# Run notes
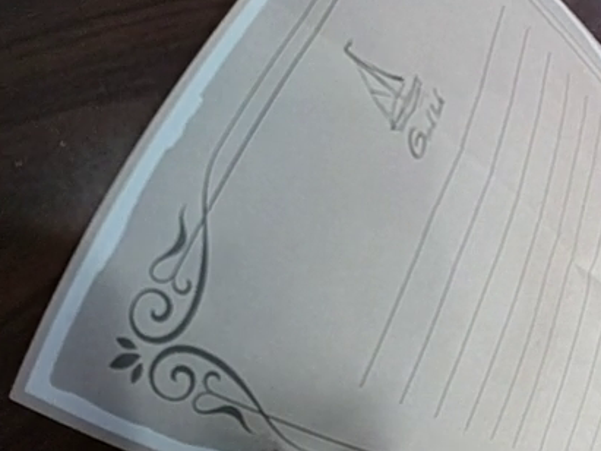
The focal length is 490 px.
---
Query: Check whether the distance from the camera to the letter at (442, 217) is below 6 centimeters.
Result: No.
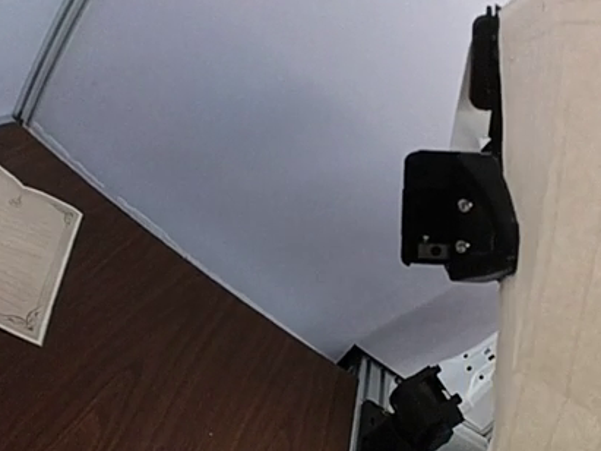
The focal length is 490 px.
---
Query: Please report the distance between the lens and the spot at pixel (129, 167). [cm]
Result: 77.7
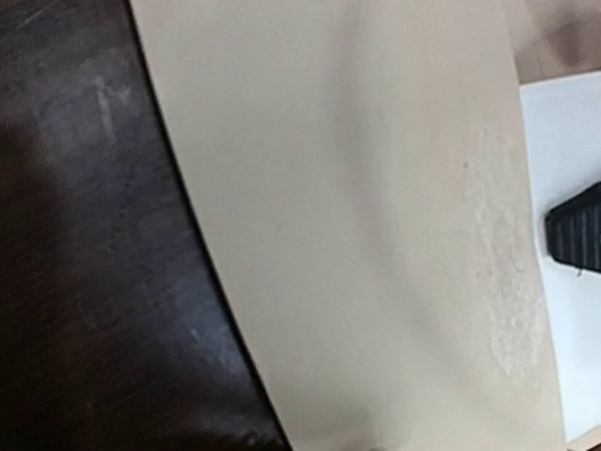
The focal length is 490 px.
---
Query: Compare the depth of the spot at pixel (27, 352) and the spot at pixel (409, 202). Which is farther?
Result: spot at pixel (409, 202)
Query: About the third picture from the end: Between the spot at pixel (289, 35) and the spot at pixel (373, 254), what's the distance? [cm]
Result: 5.3
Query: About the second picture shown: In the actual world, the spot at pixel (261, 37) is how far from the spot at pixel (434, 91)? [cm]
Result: 26.1
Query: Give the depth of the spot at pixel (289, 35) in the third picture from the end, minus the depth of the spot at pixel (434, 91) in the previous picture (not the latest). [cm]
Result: -55.1
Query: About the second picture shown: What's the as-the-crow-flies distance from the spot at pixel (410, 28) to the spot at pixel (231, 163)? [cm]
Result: 32.8
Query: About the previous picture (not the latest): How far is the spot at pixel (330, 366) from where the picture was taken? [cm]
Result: 72.6
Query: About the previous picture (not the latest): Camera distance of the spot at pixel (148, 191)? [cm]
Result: 78.3
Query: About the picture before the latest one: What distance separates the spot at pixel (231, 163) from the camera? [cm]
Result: 74.3
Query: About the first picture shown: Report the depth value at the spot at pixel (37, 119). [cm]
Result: 8.3
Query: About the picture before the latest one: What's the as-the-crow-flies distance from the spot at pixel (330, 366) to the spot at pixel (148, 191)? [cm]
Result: 40.3
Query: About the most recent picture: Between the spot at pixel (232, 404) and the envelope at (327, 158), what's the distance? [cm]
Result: 4.8
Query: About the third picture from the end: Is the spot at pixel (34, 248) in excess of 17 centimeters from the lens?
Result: No.
